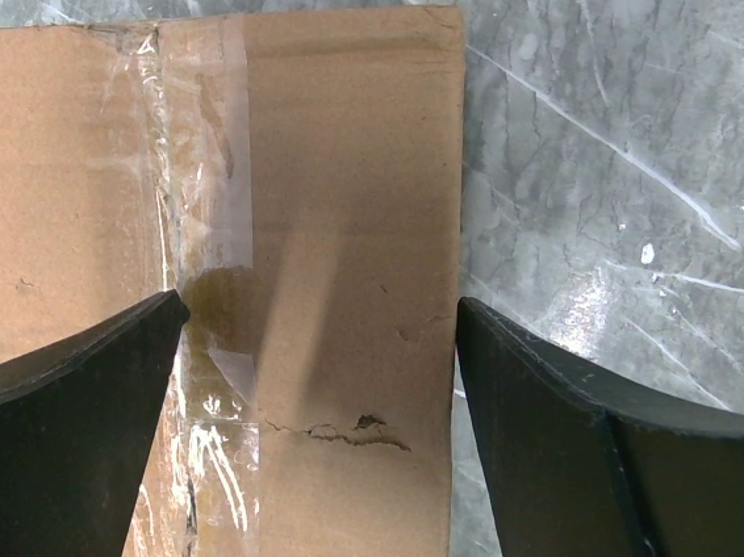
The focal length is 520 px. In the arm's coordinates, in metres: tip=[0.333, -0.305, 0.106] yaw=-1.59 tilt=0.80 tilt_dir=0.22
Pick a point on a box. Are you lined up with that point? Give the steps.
Box: at (258, 163)
Going straight down, the gripper lands at: (316, 306)
Offset right in the picture ≈ -0.012 m
Offset up in the picture ≈ 0.040 m
Picture right, in the arm's axes = (cos(yaw), sin(yaw)) = (cos(-1.59), sin(-1.59)) = (-0.019, -1.000)
Picture up, in the arm's axes = (-sin(yaw), cos(yaw)) = (1.000, -0.019)
Move = offset right * picture right + offset up * picture up = -0.012 * (-0.019, -1.000) + 0.040 * (1.000, -0.019) = (0.040, 0.011) m
New position = tip + move = (0.333, -0.305) + (0.040, 0.011) = (0.373, -0.294) m
Length of the move = sqrt(0.040^2 + 0.011^2) = 0.041 m
Lined up (within 0.02 m)? 0.041 >= 0.02, so no
